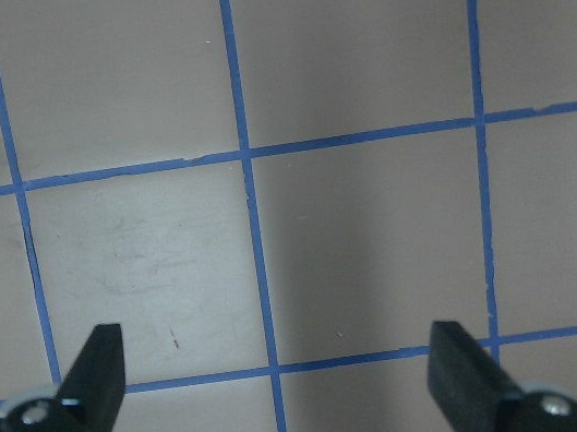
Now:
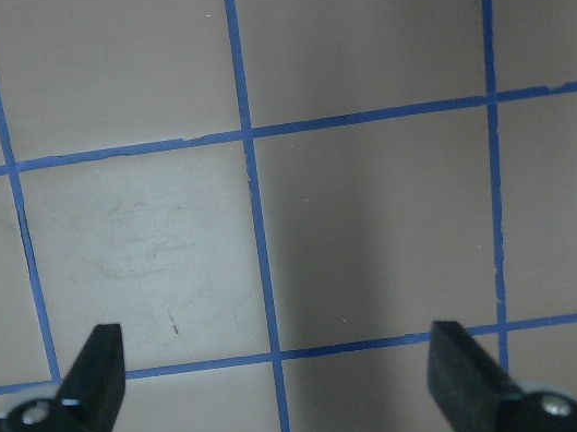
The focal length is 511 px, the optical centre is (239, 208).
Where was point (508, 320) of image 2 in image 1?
[500, 334]
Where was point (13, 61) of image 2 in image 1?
[21, 85]
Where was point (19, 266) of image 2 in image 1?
[24, 282]
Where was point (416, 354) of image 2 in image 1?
[410, 367]
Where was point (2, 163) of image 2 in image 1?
[9, 182]
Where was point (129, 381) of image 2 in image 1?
[130, 393]
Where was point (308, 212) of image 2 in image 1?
[304, 229]
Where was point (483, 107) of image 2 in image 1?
[472, 128]
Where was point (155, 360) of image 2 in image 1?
[156, 374]
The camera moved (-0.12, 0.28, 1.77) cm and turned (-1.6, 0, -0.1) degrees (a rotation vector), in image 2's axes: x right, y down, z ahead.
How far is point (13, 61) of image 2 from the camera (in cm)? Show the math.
In image 1: (21, 85)
Lens distortion: small
Without the rotation = (21, 85) rotated by (1.6, 0, 0.1) degrees = (20, 69)
Shift in y = 69 - 61 = 8 px, too small to triangulate
Depth by eye ≈ 48.9 cm
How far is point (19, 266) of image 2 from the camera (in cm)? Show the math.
In image 1: (24, 282)
Lens distortion: small
Without the rotation = (24, 282) rotated by (1.6, 0, 0.1) degrees = (25, 267)
Shift in x = 25 - 19 = 6 px, too small to triangulate
Depth by eye ≈ 52.7 cm
